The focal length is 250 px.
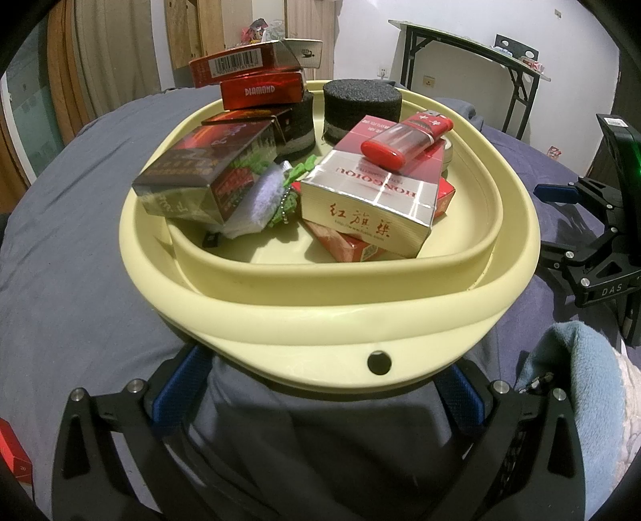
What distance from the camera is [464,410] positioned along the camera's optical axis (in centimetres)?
6.2

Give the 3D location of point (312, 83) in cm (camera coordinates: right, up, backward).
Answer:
(-0.3, 17.0, -18.8)

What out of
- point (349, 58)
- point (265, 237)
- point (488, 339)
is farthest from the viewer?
point (349, 58)

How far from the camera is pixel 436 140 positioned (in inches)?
4.20

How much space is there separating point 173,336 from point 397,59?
1.966m

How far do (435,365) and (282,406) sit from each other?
5.5 centimetres

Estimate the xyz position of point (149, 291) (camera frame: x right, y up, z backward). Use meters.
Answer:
(-0.054, -0.010, -0.066)

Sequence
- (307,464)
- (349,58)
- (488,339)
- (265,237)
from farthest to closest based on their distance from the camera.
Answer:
1. (349,58)
2. (265,237)
3. (488,339)
4. (307,464)

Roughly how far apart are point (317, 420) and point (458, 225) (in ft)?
0.412

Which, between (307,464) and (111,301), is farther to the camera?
(111,301)

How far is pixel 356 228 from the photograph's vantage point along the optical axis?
93mm

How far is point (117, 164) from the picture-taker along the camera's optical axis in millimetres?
185

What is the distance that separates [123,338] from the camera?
9.0cm

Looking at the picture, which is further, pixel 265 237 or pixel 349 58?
pixel 349 58

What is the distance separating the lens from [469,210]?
13.2 cm

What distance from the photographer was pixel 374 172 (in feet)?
0.303

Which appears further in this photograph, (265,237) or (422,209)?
(265,237)

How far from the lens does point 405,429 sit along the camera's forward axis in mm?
71

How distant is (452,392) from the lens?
2.86 inches

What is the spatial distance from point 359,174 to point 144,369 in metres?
0.127

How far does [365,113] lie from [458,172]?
0.079 metres

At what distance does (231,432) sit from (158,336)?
55 mm

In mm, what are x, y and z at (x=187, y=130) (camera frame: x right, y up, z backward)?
(-98, 101, -149)
